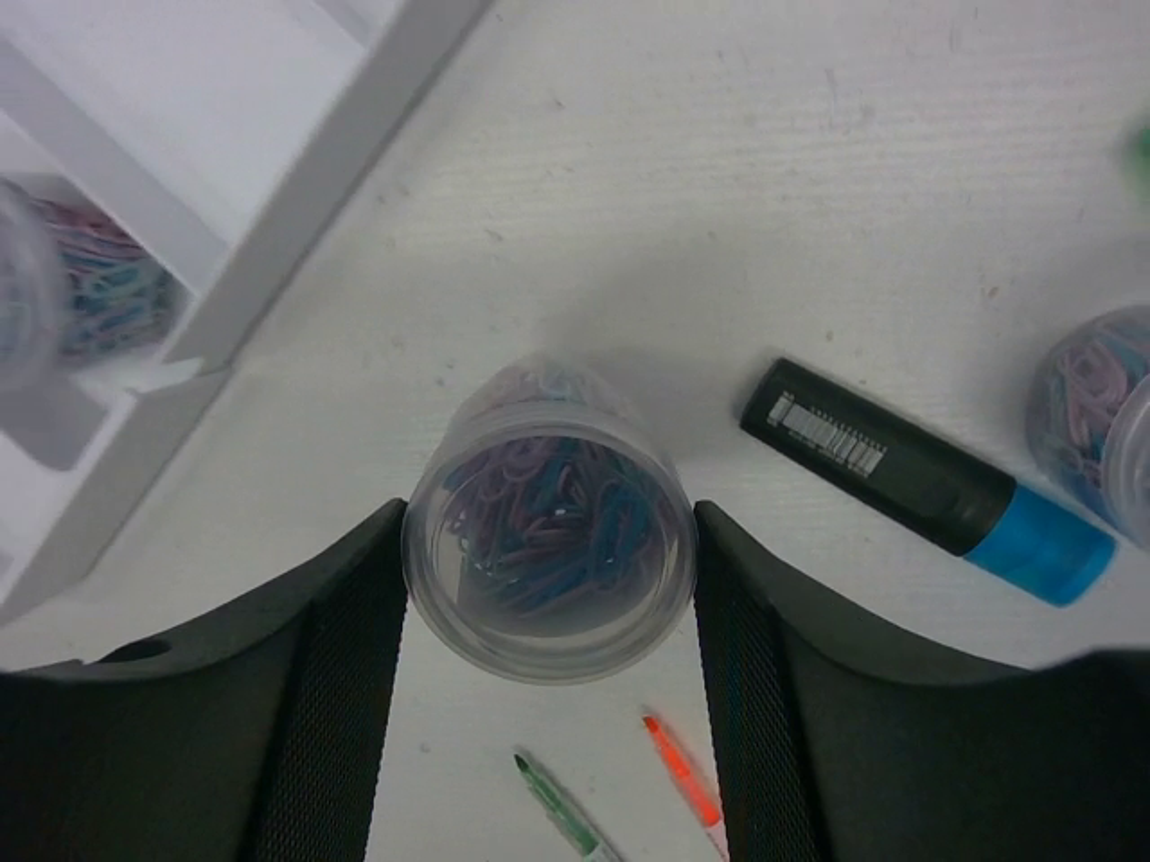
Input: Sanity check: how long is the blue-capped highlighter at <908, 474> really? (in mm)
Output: Around 105 millimetres long.
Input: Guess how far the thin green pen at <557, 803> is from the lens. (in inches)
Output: 10.2 inches or so.
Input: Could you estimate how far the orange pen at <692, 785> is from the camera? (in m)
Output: 0.246 metres from the camera.
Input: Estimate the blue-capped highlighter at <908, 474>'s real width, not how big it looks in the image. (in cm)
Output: roughly 2.5 centimetres
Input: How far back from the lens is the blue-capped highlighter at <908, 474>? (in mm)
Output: Somewhere near 191 millimetres.
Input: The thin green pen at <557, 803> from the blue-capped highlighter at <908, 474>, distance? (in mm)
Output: Straight line: 175 millimetres.
